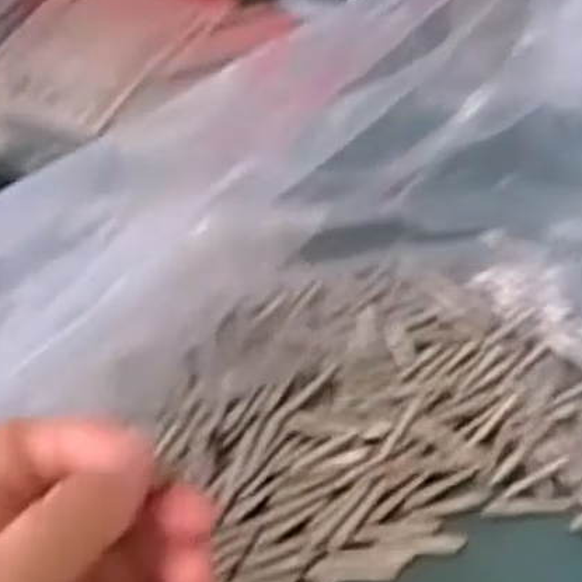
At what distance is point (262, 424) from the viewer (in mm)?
392

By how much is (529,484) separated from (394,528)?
0.050m

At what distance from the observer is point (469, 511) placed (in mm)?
365

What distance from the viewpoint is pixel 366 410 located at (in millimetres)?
383

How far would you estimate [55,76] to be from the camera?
0.498 m

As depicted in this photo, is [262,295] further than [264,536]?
Yes

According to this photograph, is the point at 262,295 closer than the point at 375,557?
No

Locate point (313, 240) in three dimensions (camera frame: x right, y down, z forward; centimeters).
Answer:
(1.0, -2.1, 43.2)

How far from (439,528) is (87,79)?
0.272 meters

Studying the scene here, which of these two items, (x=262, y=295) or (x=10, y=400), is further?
(x=262, y=295)

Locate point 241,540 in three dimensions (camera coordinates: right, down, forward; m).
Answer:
(-0.017, 0.086, 0.366)

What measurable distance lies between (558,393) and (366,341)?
7.5cm

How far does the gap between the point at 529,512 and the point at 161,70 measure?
0.262m

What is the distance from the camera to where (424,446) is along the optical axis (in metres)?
0.380

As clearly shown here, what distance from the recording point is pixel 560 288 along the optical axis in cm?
41.6

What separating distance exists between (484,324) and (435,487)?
73mm

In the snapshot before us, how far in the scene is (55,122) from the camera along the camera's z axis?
479mm

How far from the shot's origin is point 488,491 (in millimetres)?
369

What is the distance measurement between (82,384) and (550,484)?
0.581ft

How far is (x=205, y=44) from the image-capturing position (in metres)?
0.494

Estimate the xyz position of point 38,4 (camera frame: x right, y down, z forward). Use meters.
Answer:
(-0.133, -0.151, 0.540)
